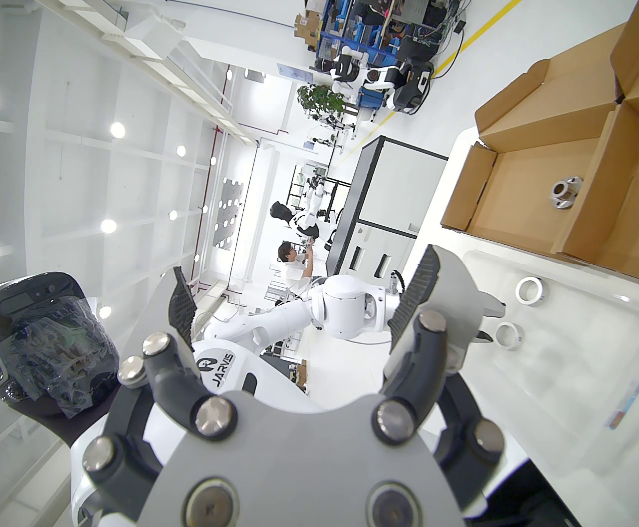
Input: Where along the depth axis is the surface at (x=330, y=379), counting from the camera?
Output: Looking through the camera, the surface at (x=330, y=379) is about 383.1 centimetres away.
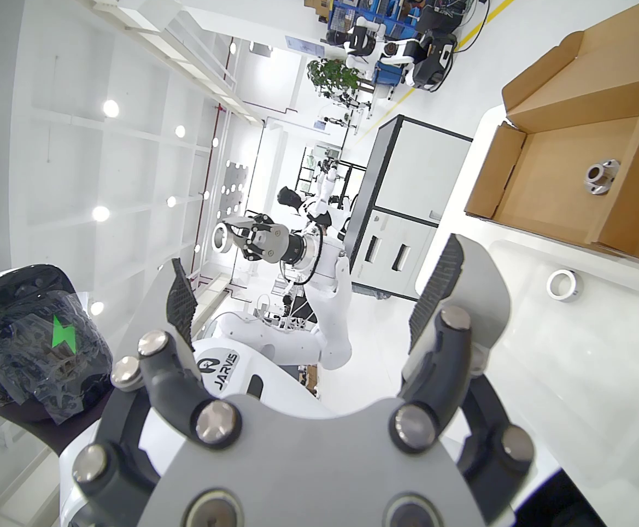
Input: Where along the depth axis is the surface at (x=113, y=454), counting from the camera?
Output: Looking through the camera, the surface at (x=113, y=454) is about 6.4 centimetres away.
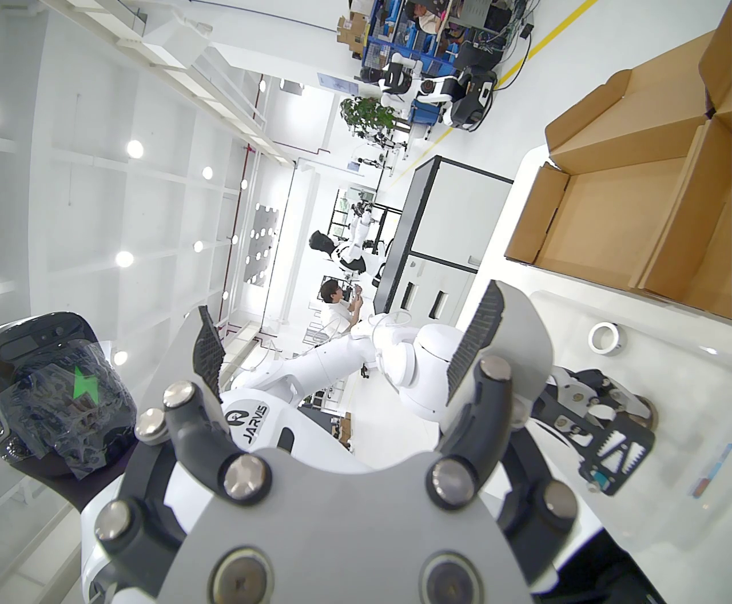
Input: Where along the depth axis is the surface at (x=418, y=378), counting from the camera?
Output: Looking through the camera, the surface at (x=418, y=378) is about 31.4 centimetres away.
